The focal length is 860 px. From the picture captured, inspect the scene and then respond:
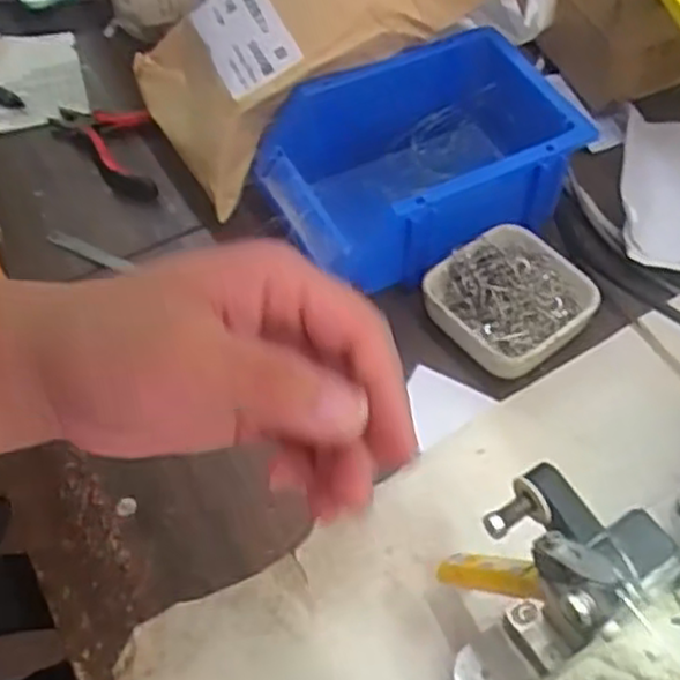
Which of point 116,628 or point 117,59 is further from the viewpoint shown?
point 117,59

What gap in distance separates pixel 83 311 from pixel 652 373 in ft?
1.11

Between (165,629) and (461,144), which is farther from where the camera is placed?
(461,144)

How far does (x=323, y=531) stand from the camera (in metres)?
0.44

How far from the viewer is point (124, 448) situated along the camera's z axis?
1.036 ft

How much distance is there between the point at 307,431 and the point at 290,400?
0.47 inches

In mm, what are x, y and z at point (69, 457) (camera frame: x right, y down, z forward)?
(-144, 63, 474)

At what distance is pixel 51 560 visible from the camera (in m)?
0.44

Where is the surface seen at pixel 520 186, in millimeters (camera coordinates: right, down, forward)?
(107, -91, 503)

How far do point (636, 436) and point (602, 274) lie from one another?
3.92 inches

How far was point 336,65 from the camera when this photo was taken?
0.53m

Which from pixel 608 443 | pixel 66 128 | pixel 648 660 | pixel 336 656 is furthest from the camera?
pixel 66 128

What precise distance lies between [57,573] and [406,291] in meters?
0.25

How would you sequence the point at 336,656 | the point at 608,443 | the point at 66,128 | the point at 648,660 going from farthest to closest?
the point at 66,128
the point at 608,443
the point at 336,656
the point at 648,660

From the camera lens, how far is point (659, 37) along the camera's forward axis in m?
0.57

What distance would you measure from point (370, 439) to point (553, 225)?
34.5 centimetres

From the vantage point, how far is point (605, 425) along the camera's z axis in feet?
1.58

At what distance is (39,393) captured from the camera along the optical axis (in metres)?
0.30

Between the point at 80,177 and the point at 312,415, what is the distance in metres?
0.39

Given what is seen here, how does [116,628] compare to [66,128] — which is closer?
[116,628]

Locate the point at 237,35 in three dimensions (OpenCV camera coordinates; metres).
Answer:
(-0.063, -0.188, 0.530)

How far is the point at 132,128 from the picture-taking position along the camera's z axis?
2.005 ft

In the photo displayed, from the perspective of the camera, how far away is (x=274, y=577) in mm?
434
